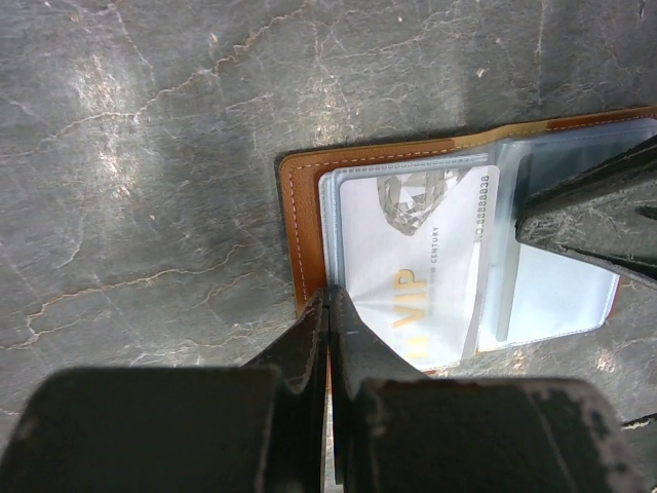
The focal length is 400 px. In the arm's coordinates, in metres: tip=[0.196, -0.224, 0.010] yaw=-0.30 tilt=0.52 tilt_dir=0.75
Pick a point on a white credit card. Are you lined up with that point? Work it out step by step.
White credit card: pixel (411, 258)
Going straight down, the gripper lands at: (325, 293)
Gap right in the picture ≈ 0.031 m
Gap up in the picture ≈ 0.016 m
Picture right, in the arm's axes = (cos(yaw), sin(yaw)) = (cos(-0.30), sin(-0.30)) = (0.955, -0.296)
Picture up, in the arm's axes = (-sin(yaw), cos(yaw)) = (0.296, 0.955)
Move = gap right × picture right + gap up × picture up = 0.031 × (0.955, -0.296) + 0.016 × (0.296, 0.955) = (0.034, 0.006) m
New position = tip + move = (0.196, -0.224) + (0.034, 0.006) = (0.230, -0.218) m
Distance to move = √(0.034² + 0.006²) = 0.035 m
Lined up (within 0.02 m)? 0.035 ≥ 0.02, so no
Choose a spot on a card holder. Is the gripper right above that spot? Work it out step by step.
Card holder: pixel (303, 205)
Going straight down, the gripper lands at: (325, 293)
Gap right in the picture ≈ -0.007 m
Gap up in the picture ≈ 0.037 m
Picture right, in the arm's axes = (cos(yaw), sin(yaw)) = (cos(-0.30), sin(-0.30)) = (0.955, -0.296)
Picture up, in the arm's axes = (-sin(yaw), cos(yaw)) = (0.296, 0.955)
Move = gap right × picture right + gap up × picture up = -0.007 × (0.955, -0.296) + 0.037 × (0.296, 0.955) = (0.004, 0.037) m
New position = tip + move = (0.196, -0.224) + (0.004, 0.037) = (0.200, -0.187) m
Distance to move = √(0.004² + 0.037²) = 0.037 m
Lined up (within 0.02 m)? 0.037 ≥ 0.02, so no
